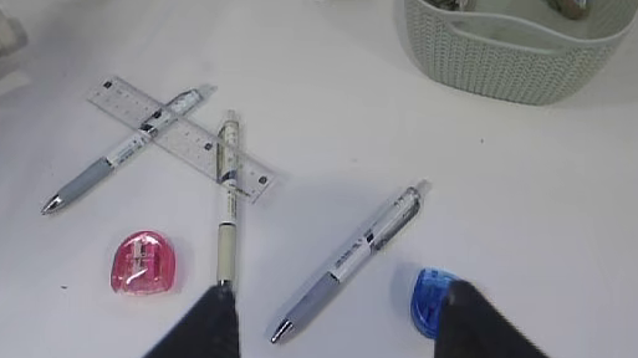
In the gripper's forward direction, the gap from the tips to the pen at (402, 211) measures 26.4 cm.
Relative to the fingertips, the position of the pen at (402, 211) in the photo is higher.
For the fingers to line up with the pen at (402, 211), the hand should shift 5.2 cm to the right.
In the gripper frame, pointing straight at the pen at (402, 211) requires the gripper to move down.
